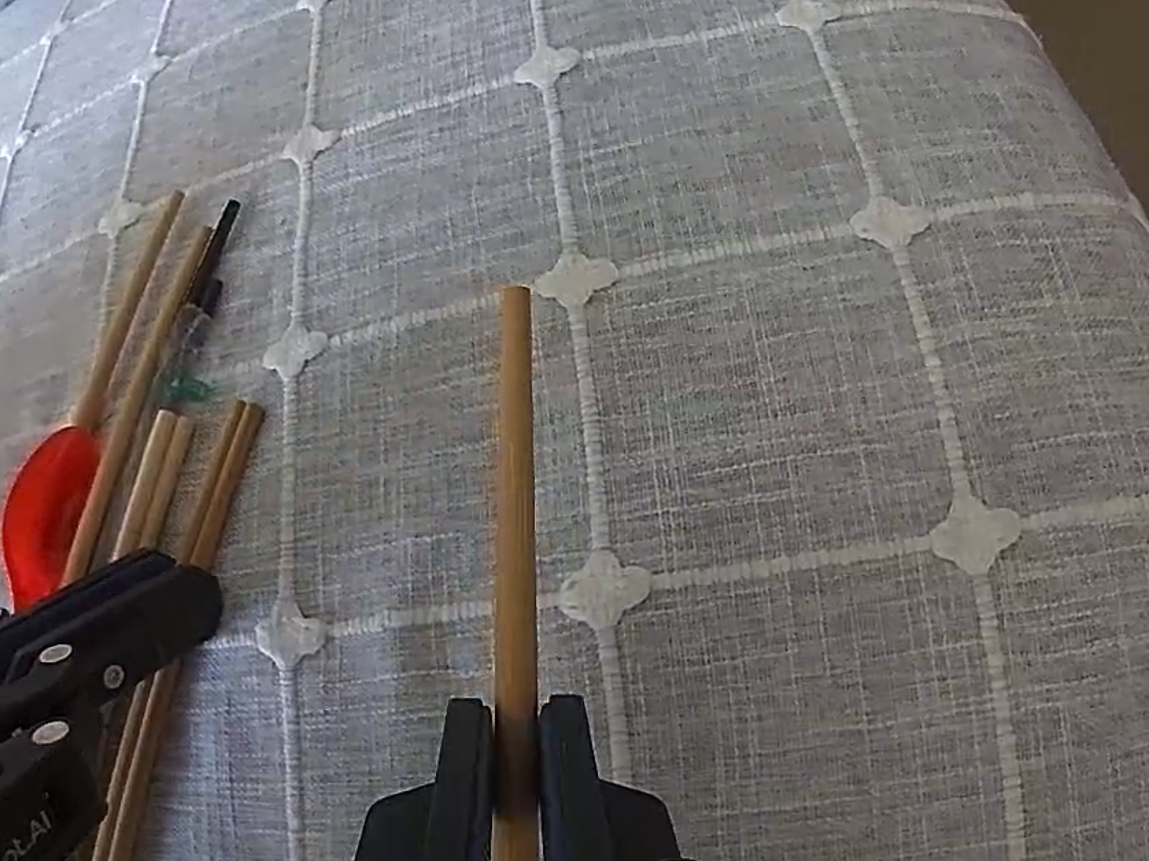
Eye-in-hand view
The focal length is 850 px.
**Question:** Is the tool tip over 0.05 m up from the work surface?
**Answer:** no

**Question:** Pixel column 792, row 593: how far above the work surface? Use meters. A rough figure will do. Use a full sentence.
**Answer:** Measured up from the work surface, pixel column 792, row 593 is at 0.00 m.

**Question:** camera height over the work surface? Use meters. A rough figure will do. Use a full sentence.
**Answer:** The lens's height over the work surface is 0.16 m.

